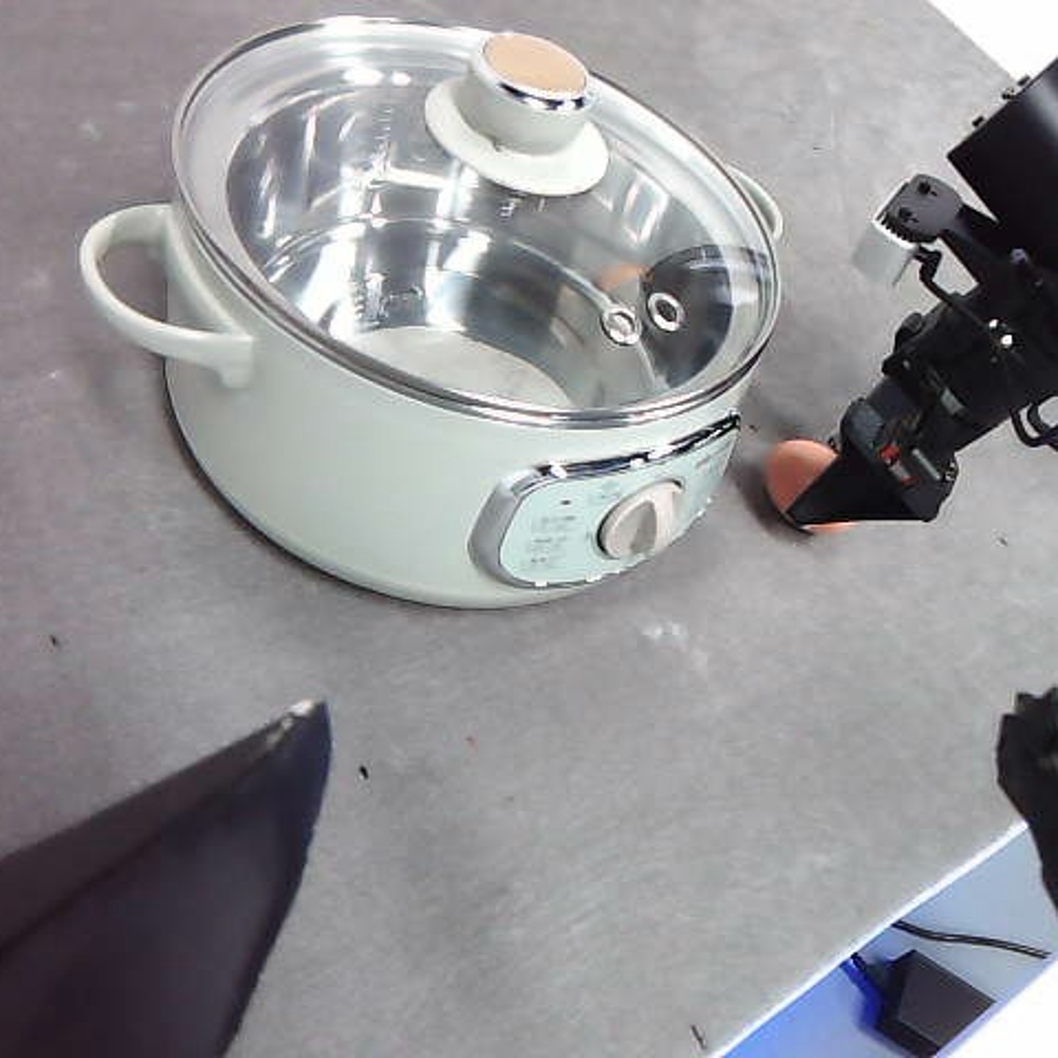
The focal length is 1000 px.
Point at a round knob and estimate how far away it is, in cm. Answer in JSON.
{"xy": [642, 523], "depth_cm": 38.9}
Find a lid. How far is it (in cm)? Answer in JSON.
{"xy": [638, 274], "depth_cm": 48.8}
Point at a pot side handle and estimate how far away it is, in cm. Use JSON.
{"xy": [142, 225], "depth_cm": 35.5}
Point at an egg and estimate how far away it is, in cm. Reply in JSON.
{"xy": [799, 461], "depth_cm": 52.6}
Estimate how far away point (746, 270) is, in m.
0.456
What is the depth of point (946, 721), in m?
0.500
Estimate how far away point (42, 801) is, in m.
0.342
